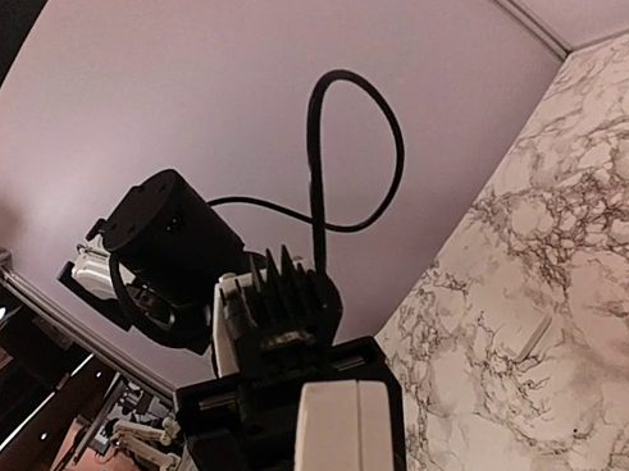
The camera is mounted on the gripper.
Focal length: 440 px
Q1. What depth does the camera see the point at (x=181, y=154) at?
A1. Around 30.3 inches.

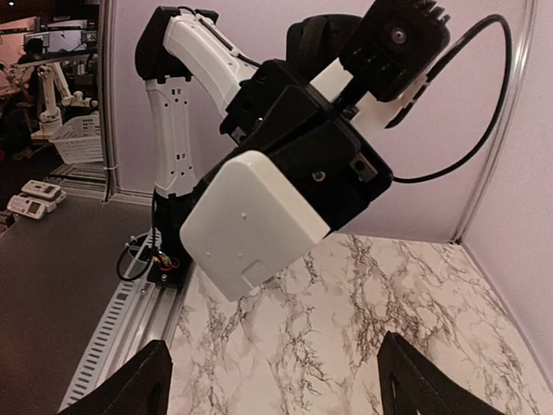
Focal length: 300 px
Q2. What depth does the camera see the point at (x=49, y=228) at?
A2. Around 22.3 inches.

